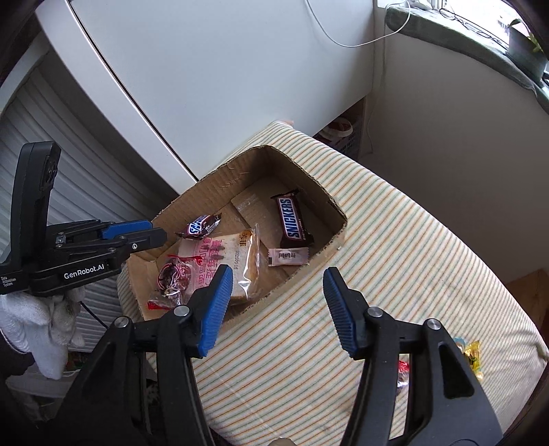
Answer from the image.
**Question:** What distance is the spot at (282, 68) from the camera at? Use millimetres. Answer in JSON.
**Answer:** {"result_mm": 324}

**Question:** How far apart are the spot at (266, 198) and the spot at (456, 226) in real space, point to point? Use millimetres. Answer in JSON.
**Answer:** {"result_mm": 827}

**Question:** For the log: distance between the spot at (335, 331) and the spot at (282, 68)? Use millimetres. Answer in JSON.
**Answer:** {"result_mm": 426}

**Question:** The spot at (196, 114) closer than 410 mm to the lens? Answer in JSON.
**Answer:** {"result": true}

